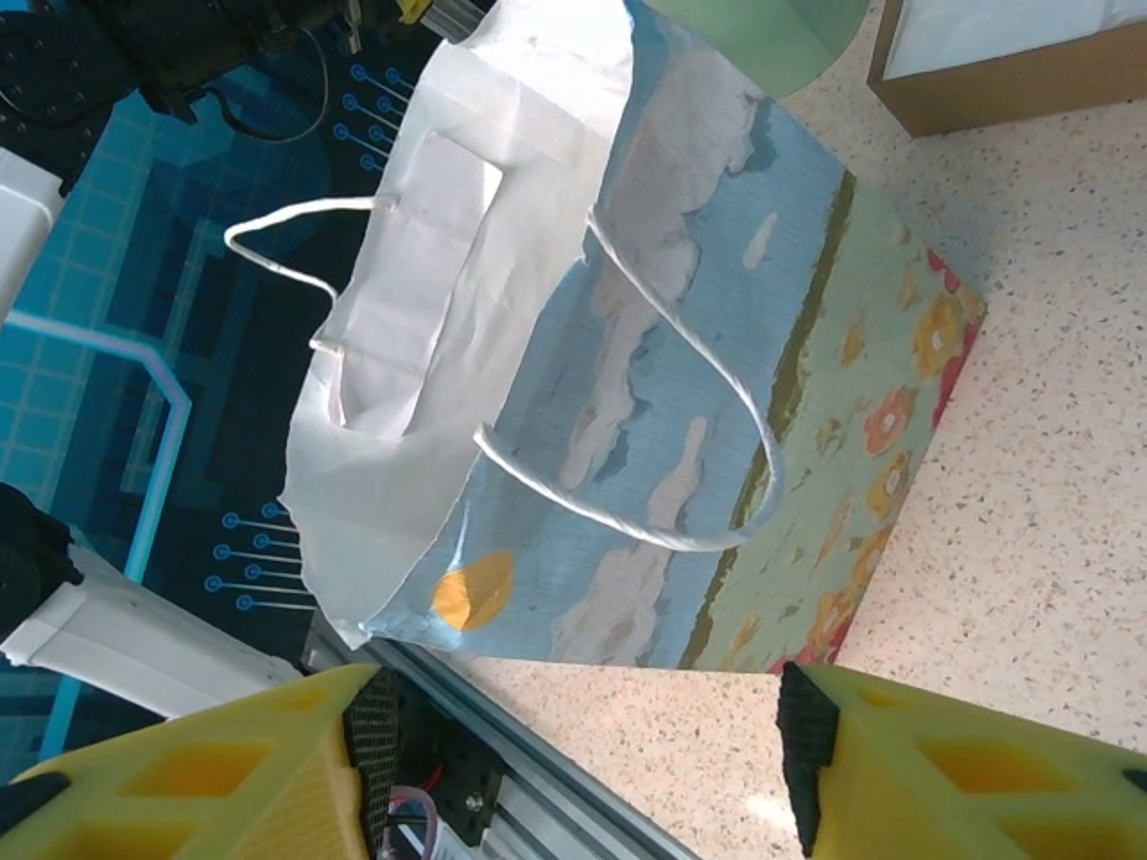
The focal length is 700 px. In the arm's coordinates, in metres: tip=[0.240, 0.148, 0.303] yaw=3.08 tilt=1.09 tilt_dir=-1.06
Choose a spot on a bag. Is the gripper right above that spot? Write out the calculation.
Bag: at (735, 246)
Where the gripper would land: (1115, 706)
Offset right in the image ~ -0.036 m
Offset up in the image ~ 0.148 m
Image right, in the arm's axes = (cos(yaw), sin(yaw)) = (cos(3.08), sin(3.08)) = (-0.998, 0.062)
Image up, in the arm's axes = (-sin(yaw), cos(yaw)) = (-0.062, -0.998)
Move = offset right * image right + offset up * image up = -0.036 * (-0.998, 0.062) + 0.148 * (-0.062, -0.998) = (0.027, -0.150) m
Goal = tip + move = (0.240, 0.148) + (0.027, -0.150) = (0.267, -0.002) m
Length of the move = sqrt(0.027**2 + (-0.150)**2) = 0.152 m
Lined up (within 0.02 m)? 0.152 >= 0.02, so no
